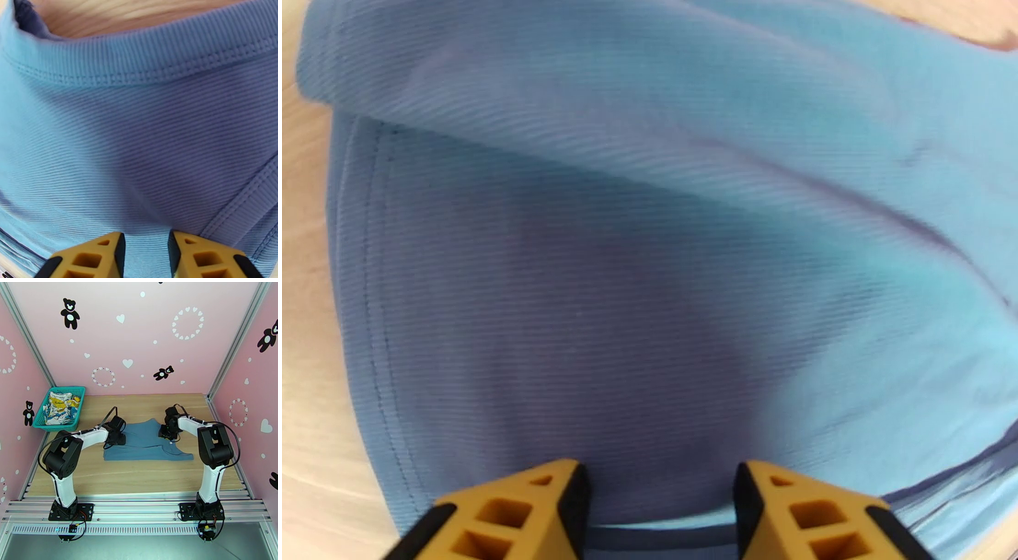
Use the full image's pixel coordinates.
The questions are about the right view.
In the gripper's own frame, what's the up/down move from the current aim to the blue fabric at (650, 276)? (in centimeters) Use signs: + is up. 4.6
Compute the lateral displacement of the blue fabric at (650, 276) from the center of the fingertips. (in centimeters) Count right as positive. -0.3
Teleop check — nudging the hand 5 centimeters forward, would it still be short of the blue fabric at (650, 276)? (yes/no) no
